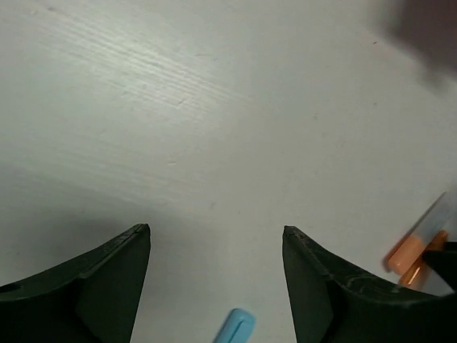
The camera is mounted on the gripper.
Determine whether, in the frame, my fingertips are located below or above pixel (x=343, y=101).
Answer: below
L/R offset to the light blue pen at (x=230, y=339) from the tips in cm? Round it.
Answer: 1 right
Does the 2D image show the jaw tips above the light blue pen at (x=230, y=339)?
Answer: yes
